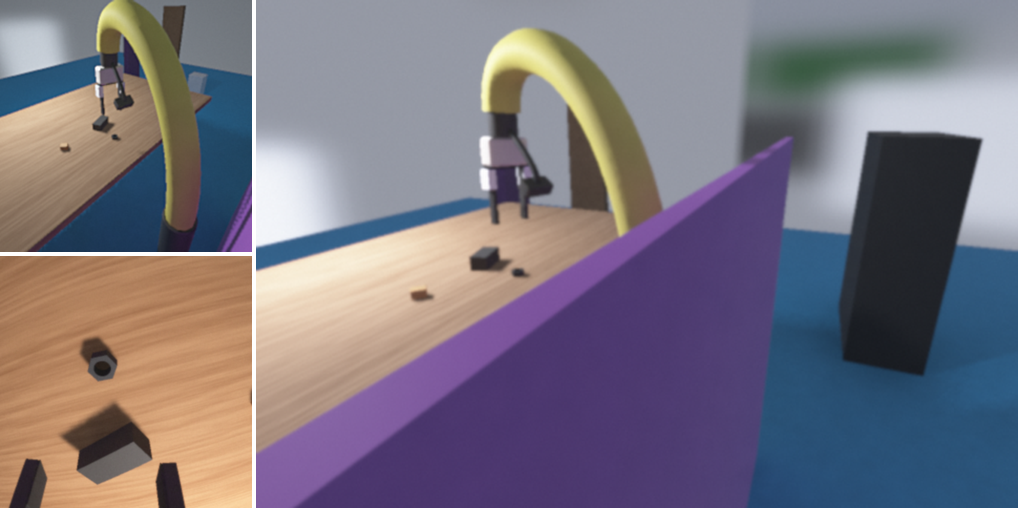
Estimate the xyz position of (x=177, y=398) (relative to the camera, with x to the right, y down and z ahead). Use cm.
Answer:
(5.9, 1.9, 25.4)

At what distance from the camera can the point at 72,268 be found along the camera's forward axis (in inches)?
7.00

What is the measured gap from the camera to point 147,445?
26.8 centimetres

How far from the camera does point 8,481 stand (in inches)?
13.14

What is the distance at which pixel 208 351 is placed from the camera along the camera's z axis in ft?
0.739

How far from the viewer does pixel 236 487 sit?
372mm

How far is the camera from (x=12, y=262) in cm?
16.9

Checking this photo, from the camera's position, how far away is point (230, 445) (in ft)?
0.998

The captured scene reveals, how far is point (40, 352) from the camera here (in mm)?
217

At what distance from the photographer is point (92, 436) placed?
0.915 feet
